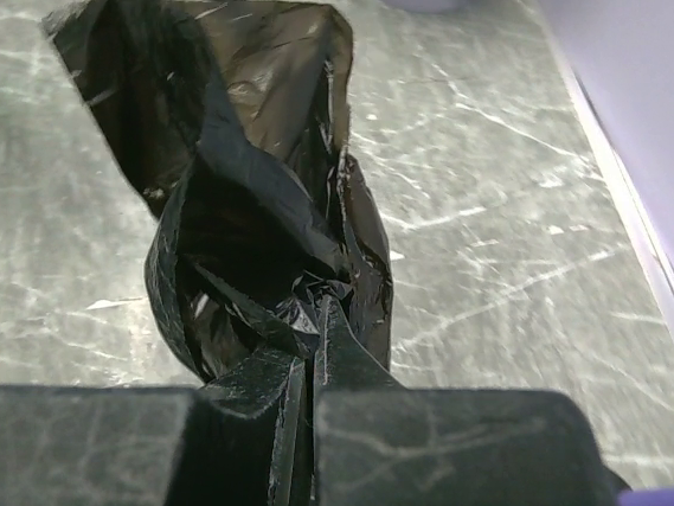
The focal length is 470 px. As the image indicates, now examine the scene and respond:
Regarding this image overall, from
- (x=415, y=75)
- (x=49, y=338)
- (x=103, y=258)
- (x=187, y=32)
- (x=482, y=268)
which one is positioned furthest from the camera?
(x=415, y=75)

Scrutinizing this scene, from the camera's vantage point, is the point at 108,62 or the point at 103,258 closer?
the point at 108,62

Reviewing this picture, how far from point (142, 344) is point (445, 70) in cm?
48.5

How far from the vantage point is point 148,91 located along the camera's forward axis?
0.485 ft

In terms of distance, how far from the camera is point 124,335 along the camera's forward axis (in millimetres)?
452

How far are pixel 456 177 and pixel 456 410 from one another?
54.1 centimetres

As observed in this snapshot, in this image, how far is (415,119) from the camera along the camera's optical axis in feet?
1.867

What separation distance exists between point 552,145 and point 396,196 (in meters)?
0.218

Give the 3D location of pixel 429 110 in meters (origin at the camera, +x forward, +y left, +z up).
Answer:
(0.575, -0.114, 0.176)

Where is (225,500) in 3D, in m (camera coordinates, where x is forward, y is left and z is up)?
(0.045, 0.011, -0.024)

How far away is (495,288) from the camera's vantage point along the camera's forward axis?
0.508 m

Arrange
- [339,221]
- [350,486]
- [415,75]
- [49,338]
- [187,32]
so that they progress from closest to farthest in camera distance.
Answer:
[350,486] → [187,32] → [339,221] → [49,338] → [415,75]

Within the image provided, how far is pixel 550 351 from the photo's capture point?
0.491 metres

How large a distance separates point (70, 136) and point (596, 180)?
24.40 inches

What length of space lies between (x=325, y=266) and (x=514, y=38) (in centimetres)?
61.3

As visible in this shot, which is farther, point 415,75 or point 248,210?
point 415,75

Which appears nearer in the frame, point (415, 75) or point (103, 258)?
point (103, 258)

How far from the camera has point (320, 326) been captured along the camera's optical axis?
117mm

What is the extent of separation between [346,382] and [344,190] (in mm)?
103

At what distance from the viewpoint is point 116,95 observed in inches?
5.85

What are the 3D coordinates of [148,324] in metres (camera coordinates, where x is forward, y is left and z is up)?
(0.457, 0.185, -0.070)

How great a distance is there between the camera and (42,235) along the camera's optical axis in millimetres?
476

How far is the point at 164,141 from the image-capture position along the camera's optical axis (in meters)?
0.152
